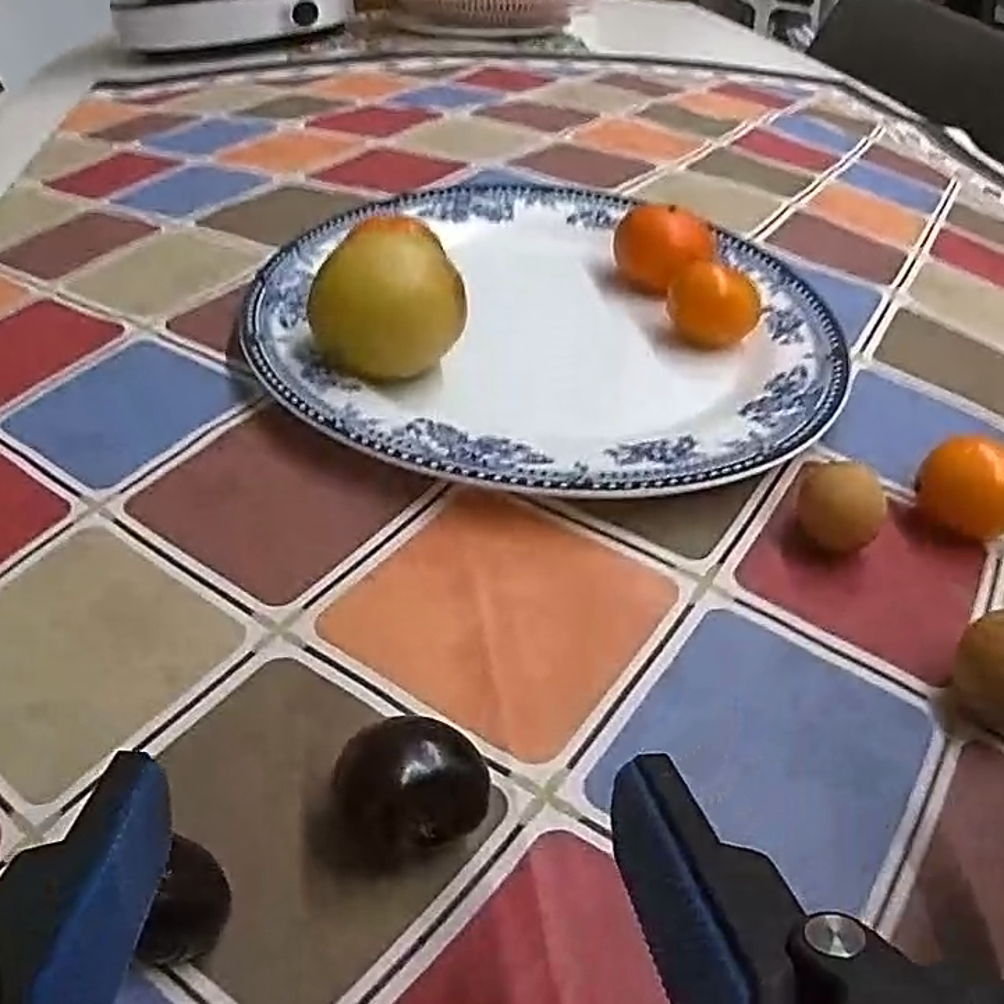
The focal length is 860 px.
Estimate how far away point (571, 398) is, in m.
0.27
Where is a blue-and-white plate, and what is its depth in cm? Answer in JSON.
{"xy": [566, 391], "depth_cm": 27.1}
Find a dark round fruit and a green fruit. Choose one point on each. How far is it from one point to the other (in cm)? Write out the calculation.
Dark round fruit: at (187, 919), depth ≈ 13.9 cm
Green fruit: at (387, 304), depth ≈ 24.9 cm
Gap in the image plane ≈ 14.3 cm
Depth gap = 24.9 − 13.9 = 11.0 cm
Straight-line distance = √(gap in the image plane² + depth gap²) = √(14.3² + 11.0²) = 18.0 cm
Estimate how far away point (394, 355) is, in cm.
25.8
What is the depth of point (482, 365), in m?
0.28
